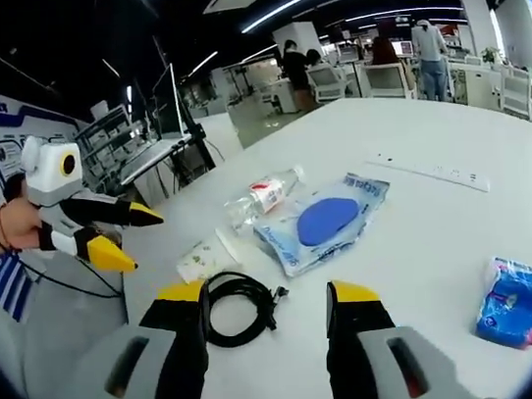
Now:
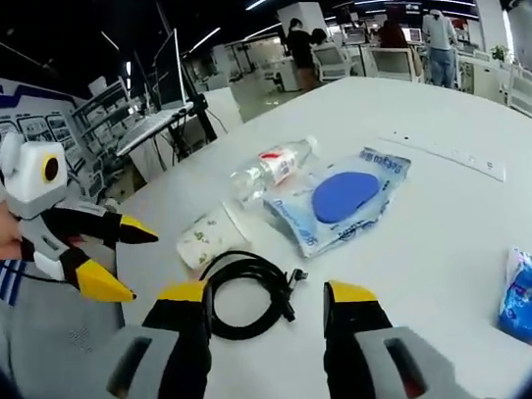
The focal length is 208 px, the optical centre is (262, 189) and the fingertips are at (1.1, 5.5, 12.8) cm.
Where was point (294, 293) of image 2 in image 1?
[277, 307]
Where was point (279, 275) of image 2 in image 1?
[265, 292]
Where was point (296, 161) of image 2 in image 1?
[284, 189]
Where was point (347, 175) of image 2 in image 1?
[330, 201]
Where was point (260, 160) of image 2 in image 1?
[251, 190]
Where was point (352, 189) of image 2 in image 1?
[333, 214]
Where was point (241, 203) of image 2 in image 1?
[235, 229]
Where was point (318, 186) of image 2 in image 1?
[303, 213]
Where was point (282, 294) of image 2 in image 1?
[267, 308]
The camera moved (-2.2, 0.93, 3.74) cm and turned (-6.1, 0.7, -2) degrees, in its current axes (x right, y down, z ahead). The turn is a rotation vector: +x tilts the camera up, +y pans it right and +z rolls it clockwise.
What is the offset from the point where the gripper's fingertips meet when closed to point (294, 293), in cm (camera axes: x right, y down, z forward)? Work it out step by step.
In image 1: (277, 307)
Lens distortion: large, but it mostly cancels out here
Without the rotation = (277, 307) rotated by (6.1, -0.7, 2) degrees = (270, 280)
Parallax in x = 270 - 294 = -24 px
Pixels from centre = 270 - 262 = 8 px
Depth = (focal length × move right - pixels from centre × move ahead) / parallax = (208 × (-2.2) - 8 × 3.74) / (-24) = (-457.6 - 29.92) / (-24) = -487.52 / (-24) = 20.3 cm
Right of the camera ≈ 3.4 cm
Down from the camera ≈ 11.2 cm
From the fingertips = (right, down, depth) - fingertips = (3.4, 11.2, 20.3) - (1.1, 5.5, 12.8) = (2.3, 5.7, 7.5) cm
If I closed now, would that point be between the fingertips? no
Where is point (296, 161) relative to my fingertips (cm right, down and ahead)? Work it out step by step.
In image 1: (284, 189)
Lens distortion: too large to triangulate
Depth by eye ≈ 34.7 cm
Right of the camera ≈ 5.8 cm
Down from the camera ≈ -4.8 cm
From the fingertips = (right, down, depth) - fingertips = (5.8, -4.8, 34.7) - (1.1, 5.5, 12.8) = (4.7, -10.3, 21.9) cm
If I closed now, would that point be between the fingertips? no
